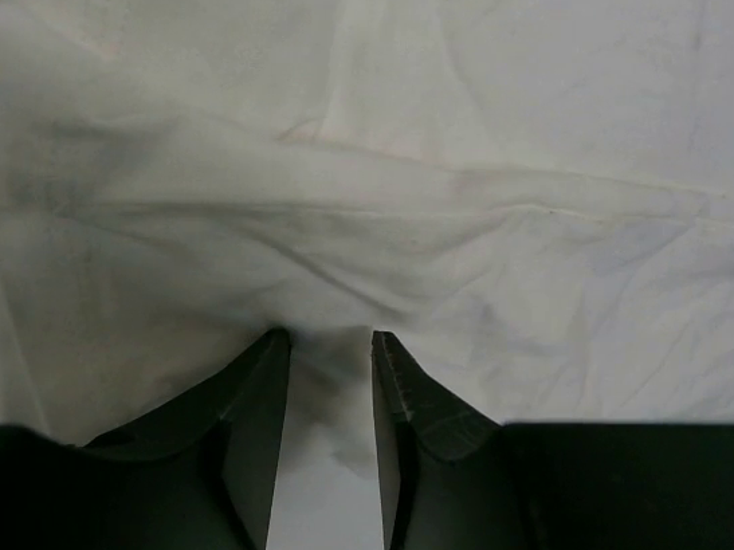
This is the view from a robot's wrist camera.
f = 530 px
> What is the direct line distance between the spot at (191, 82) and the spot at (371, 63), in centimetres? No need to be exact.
Estimated: 4 cm.
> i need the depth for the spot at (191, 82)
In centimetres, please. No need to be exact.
11 cm or so.
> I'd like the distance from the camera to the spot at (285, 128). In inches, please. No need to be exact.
The depth is 5 in.
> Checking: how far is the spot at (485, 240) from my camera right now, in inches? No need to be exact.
Around 7 in.
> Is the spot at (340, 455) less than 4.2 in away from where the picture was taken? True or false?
false
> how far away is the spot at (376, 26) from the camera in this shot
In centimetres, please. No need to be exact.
It's roughly 13 cm from the lens.
